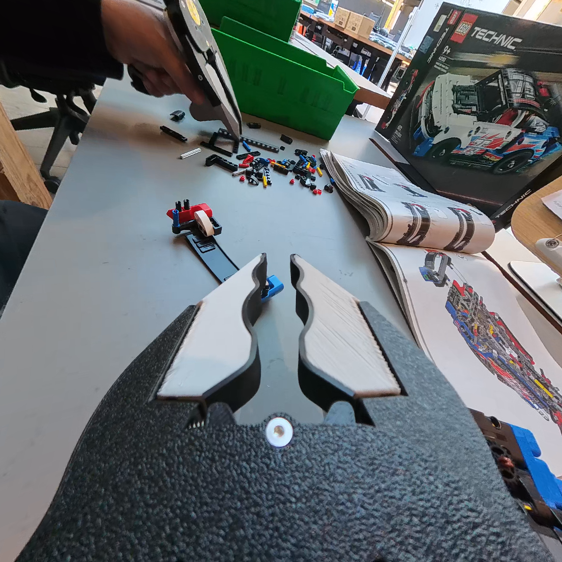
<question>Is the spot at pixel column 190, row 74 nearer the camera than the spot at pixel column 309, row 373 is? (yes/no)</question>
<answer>No.</answer>
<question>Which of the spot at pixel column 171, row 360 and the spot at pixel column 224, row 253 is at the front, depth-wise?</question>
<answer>spot at pixel column 171, row 360</answer>
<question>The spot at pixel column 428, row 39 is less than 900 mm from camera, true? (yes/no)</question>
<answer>Yes.</answer>
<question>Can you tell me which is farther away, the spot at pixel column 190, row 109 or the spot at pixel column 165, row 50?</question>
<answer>spot at pixel column 190, row 109</answer>
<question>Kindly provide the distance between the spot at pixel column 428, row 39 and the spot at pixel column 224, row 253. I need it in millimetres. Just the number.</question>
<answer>743</answer>
